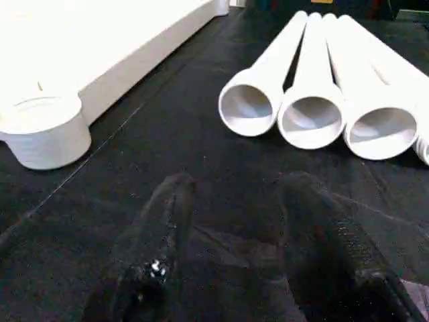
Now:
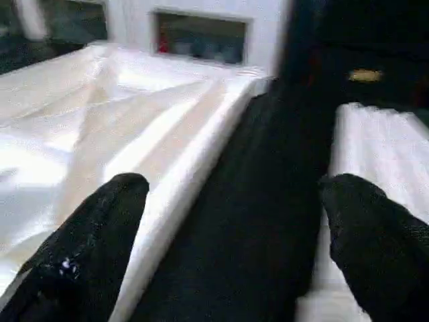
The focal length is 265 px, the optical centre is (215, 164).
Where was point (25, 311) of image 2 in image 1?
on the gripper
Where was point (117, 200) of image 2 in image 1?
on the gripper
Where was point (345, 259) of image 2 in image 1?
on the gripper
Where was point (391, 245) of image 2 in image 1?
on the gripper
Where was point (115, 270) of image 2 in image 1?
on the gripper
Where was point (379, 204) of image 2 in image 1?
on the gripper
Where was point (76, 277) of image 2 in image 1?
on the gripper
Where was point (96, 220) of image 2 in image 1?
on the gripper
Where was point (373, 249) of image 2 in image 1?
on the gripper
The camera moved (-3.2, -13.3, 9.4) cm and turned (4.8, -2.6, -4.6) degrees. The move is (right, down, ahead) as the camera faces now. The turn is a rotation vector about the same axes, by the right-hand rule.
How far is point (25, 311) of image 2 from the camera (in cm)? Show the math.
Match in image 1: it moves with the camera, so can't triangulate
Estimated depth ~ 4.8 cm
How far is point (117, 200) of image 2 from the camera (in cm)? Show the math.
Match in image 1: it moves with the camera, so can't triangulate
Estimated depth ~ 7.6 cm
